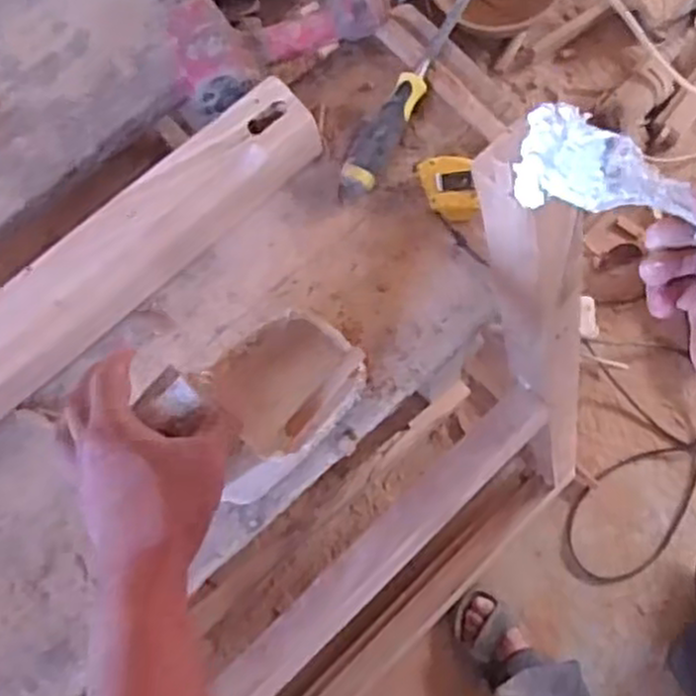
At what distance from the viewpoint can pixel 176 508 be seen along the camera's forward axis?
433 millimetres

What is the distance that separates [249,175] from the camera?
0.699m

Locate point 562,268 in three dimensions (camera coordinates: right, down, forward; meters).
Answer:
(0.165, -0.061, 0.573)

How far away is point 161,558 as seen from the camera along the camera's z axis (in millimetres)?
424

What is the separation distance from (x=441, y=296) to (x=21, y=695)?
477mm

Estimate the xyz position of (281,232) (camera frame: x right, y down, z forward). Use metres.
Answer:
(-0.060, -0.111, 0.736)

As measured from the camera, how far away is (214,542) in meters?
0.678

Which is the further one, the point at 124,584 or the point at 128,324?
the point at 128,324

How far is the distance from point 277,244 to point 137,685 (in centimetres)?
43.5

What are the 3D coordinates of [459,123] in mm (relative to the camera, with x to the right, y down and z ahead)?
(111, -223, 743)

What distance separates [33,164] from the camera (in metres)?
0.762

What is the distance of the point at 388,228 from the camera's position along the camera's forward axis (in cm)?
71.5

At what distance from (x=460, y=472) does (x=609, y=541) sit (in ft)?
2.023

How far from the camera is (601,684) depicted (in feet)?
4.244

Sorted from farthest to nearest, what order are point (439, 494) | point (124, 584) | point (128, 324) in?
point (439, 494) > point (128, 324) > point (124, 584)

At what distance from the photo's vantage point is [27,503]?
2.297 feet

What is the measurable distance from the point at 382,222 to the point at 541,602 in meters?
0.859

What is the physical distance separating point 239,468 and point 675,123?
1.256m

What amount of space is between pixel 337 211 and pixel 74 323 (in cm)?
24.6

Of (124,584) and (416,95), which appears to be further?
(416,95)

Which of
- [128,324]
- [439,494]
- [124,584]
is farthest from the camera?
[439,494]

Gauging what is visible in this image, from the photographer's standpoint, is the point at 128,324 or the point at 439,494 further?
the point at 439,494

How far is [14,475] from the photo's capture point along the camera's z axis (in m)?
0.703
